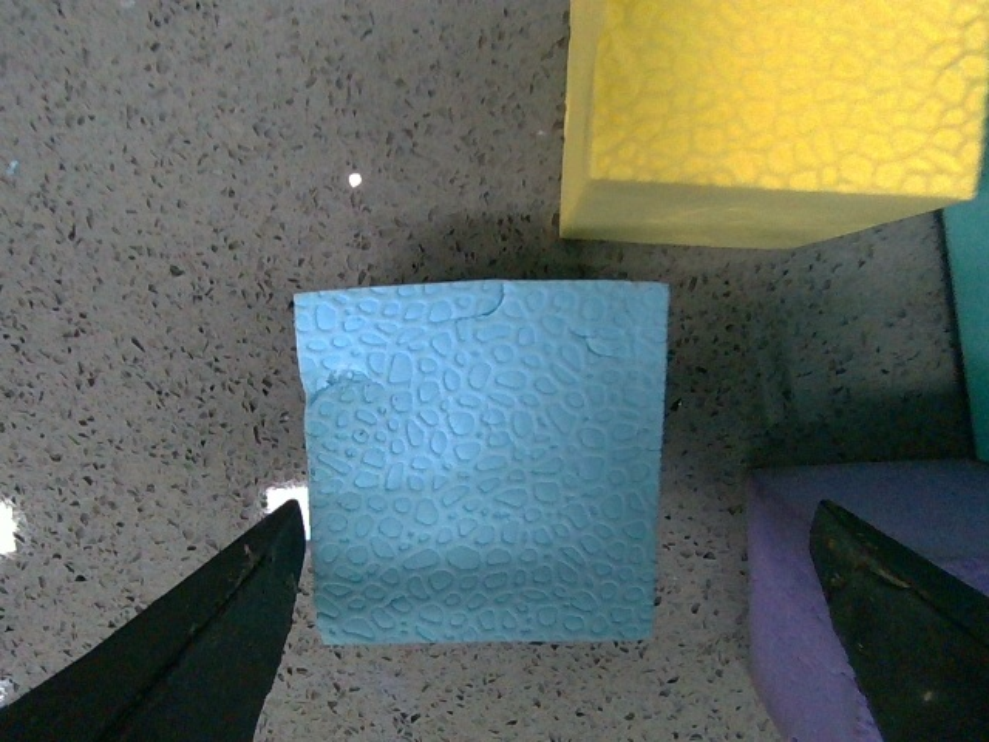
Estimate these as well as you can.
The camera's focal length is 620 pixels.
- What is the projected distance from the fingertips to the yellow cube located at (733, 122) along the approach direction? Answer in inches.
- 0.5 inches.
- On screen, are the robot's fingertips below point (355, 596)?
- No.
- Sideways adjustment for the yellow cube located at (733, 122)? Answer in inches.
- 1.0 inches right.
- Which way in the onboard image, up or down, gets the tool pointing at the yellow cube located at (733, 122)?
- Up.
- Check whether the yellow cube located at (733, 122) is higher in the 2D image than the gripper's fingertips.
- Yes.
